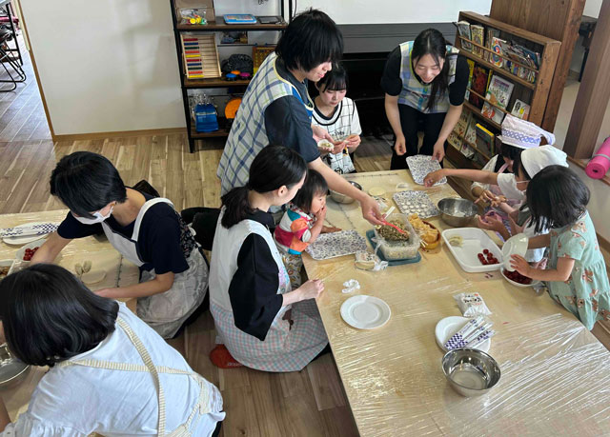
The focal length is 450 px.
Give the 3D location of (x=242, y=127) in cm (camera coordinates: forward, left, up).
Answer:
(196, 27, 40)

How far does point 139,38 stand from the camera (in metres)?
3.88

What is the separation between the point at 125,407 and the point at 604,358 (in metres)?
1.37

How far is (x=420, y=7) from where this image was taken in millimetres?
4258

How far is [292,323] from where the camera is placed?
1.89m

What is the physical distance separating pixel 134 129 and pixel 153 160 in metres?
0.61

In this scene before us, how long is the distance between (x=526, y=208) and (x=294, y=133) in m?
1.06

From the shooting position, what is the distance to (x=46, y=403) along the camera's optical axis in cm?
104

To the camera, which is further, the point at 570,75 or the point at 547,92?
the point at 570,75

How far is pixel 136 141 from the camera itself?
4242 mm

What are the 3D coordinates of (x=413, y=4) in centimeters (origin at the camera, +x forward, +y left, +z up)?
(423, -102, 203)

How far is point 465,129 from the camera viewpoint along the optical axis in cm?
367

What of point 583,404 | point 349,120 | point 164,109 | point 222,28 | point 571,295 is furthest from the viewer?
point 164,109

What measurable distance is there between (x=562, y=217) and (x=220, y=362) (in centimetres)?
149

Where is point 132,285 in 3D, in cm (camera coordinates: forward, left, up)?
(173, 67, -26)

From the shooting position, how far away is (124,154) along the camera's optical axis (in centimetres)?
400

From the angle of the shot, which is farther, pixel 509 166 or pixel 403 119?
pixel 403 119

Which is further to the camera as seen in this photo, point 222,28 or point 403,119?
point 222,28

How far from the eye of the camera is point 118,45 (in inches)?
153

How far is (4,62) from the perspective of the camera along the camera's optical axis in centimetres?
584

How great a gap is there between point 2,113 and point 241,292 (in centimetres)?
463

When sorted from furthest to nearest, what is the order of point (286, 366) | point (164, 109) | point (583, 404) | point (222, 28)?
point (164, 109), point (222, 28), point (286, 366), point (583, 404)

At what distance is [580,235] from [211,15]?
131 inches
